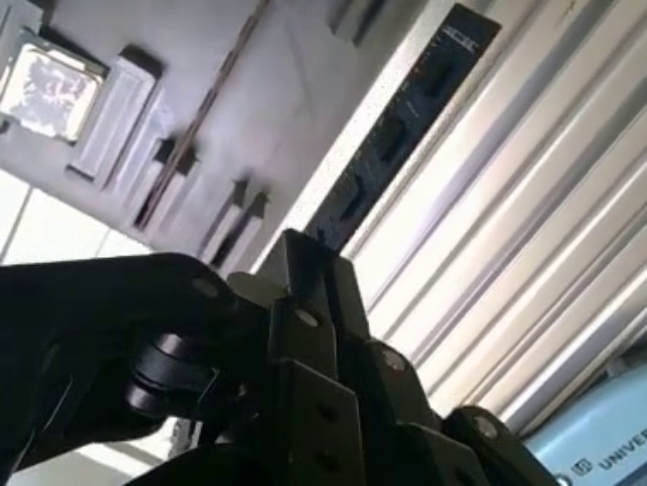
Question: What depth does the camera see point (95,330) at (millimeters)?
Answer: 91 millimeters

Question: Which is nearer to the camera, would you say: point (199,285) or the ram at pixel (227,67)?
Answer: Point (199,285)

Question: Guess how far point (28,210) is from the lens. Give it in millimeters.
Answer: 306 millimeters

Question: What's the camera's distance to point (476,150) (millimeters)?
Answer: 301 millimeters

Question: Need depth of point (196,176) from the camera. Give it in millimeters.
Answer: 293 millimeters

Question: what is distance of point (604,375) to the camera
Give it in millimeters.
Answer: 344 millimeters

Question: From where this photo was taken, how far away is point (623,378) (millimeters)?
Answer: 322 millimeters

